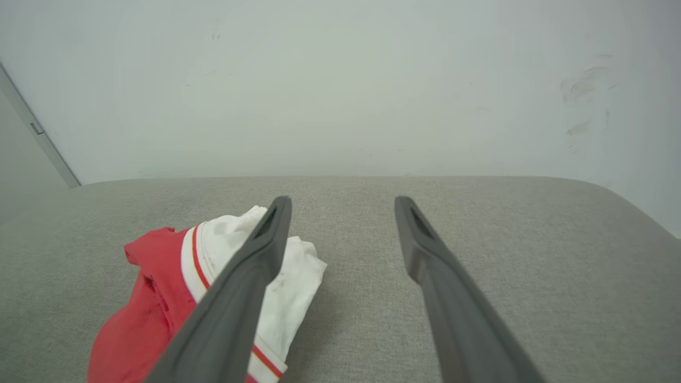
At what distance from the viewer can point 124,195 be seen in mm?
490

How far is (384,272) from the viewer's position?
0.270m

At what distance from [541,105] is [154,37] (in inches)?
33.11

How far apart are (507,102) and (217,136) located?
2.211ft

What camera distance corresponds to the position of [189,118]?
648 millimetres

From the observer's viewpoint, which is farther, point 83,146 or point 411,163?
point 83,146

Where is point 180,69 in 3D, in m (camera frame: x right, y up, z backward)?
(-0.367, 0.271, -0.585)

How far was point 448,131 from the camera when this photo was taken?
57.4 centimetres

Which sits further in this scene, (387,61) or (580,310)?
(387,61)

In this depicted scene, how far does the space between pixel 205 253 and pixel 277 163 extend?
0.495 meters

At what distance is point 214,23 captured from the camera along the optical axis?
525 mm

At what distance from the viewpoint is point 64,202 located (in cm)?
49.5

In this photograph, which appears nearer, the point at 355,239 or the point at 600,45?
the point at 355,239

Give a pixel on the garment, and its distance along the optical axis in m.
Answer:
[160,308], 0.194 m

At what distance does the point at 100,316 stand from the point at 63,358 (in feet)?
0.142

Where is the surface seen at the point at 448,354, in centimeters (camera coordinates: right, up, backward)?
(2.6, -4.0, -6.1)

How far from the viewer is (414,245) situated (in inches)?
3.23

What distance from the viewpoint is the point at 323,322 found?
23.0 cm
